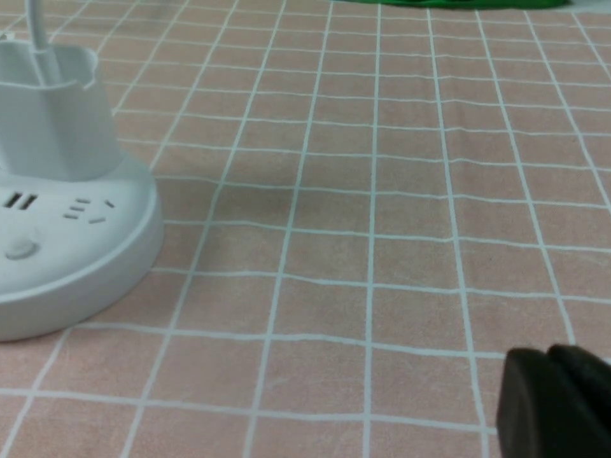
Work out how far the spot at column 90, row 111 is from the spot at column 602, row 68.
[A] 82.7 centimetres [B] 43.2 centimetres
[B] 43.2 centimetres
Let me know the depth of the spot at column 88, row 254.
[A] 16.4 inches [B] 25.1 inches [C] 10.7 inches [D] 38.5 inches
[C] 10.7 inches
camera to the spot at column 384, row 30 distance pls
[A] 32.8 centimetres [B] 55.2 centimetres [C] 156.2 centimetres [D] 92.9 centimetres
[B] 55.2 centimetres
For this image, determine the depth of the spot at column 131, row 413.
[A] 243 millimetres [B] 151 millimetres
[A] 243 millimetres
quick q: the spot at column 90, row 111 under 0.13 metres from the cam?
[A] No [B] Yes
[A] No
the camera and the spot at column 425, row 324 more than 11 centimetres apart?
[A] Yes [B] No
[A] Yes
